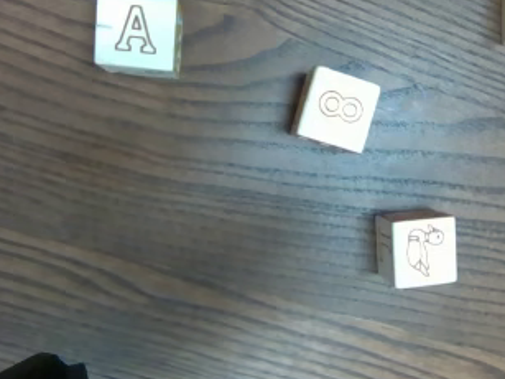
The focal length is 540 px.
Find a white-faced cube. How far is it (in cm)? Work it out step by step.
Position in the image: (140, 17)
Edges: (95, 30), (180, 36)
Size in pixels = √((180 - 95)² + (36 - 30)²) = 85 px
Actual size ≈ 3.2 cm
Distance = focal length · actual size / size in pixels = 540 · 3.2 / 85 = 20.3 cm
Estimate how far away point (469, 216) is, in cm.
27.5
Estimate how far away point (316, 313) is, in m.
0.264
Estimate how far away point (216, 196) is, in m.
0.250
